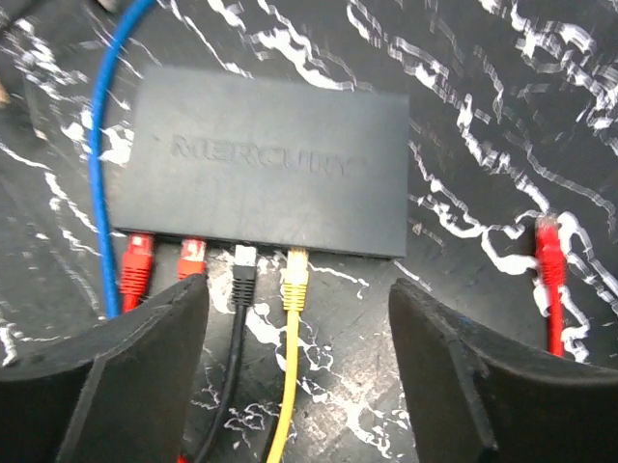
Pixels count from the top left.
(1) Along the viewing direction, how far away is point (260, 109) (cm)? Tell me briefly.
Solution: About 24 cm from the camera.
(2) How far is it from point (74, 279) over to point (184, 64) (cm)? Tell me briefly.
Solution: Approximately 15 cm.
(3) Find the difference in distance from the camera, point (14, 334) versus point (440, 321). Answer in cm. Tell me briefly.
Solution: 12 cm, approximately.
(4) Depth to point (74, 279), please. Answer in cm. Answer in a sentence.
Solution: Point (74, 279) sits about 23 cm away.
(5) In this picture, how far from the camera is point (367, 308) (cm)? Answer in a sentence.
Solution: It's roughly 25 cm from the lens.
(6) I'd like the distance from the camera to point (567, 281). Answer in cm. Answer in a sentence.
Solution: It's about 27 cm away.
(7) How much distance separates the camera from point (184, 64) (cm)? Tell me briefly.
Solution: About 27 cm.
